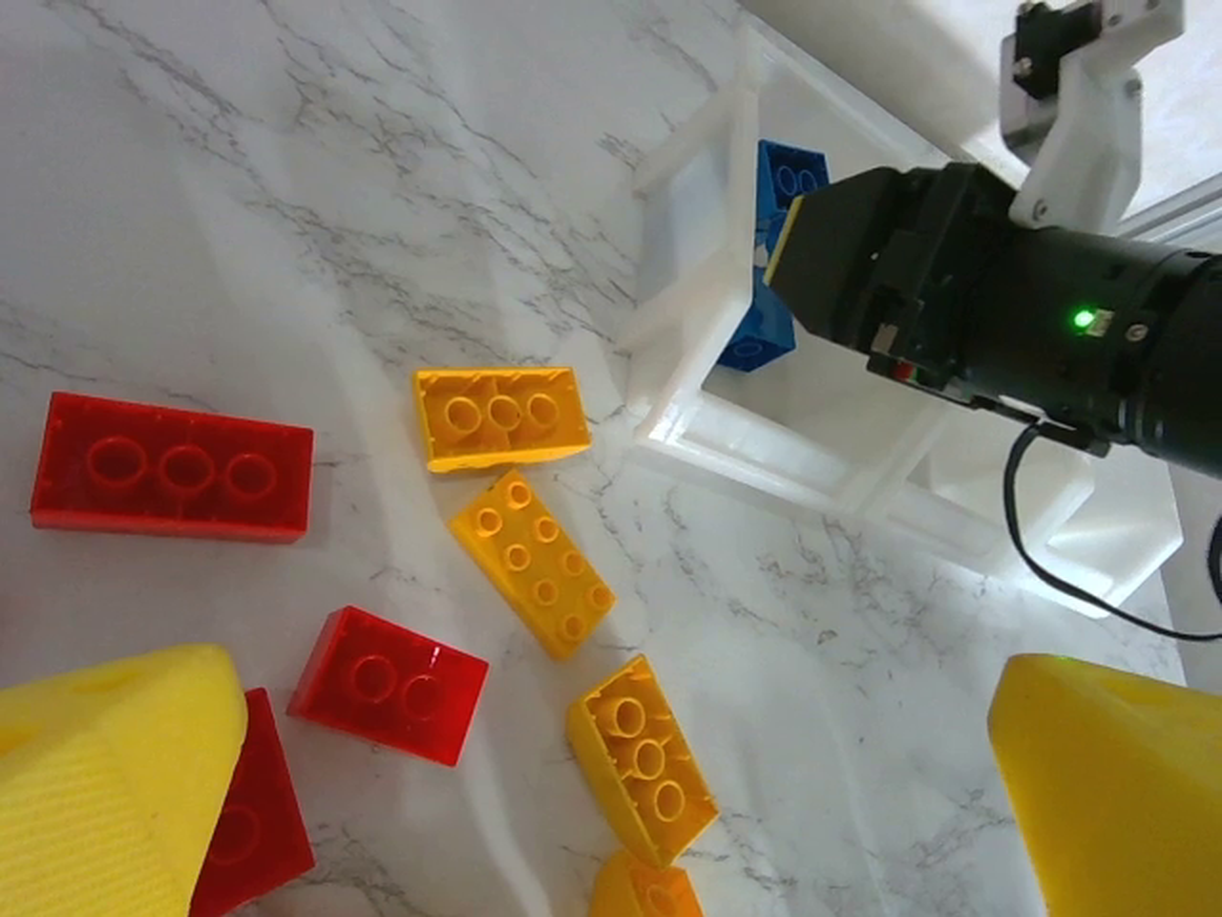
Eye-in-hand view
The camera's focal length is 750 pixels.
Q1. For the long red lego at x=142, y=469 and the blue lego at x=791, y=172 to be equally far from the camera by moving only the blue lego at x=791, y=172, should the blue lego at x=791, y=172 go away from the camera or toward the camera?
(A) away from the camera
(B) toward the camera
A1. (B) toward the camera

Q2. Should I tell a person facing the camera to turn to their left from the long red lego at x=142, y=469 to find the blue lego at x=791, y=172?
(A) no
(B) yes
A2. (B) yes

Q3. In a mirrored, selfie-style preview of this shot, which way from the blue lego at x=791, y=172 is the long red lego at x=142, y=469: left or right?
(A) left
(B) right
A3. (B) right

Q4. Would the blue lego at x=791, y=172 need a longer hook than the long red lego at x=142, y=469 to pull it in to the camera?
(A) yes
(B) no
A4. (A) yes

Q5. Ranking the objects by how close they appear to the image's bottom edge, closest first, does the yellow lego at x=634, y=755 rank above the blue lego at x=791, y=172?
(A) yes
(B) no
A5. (A) yes

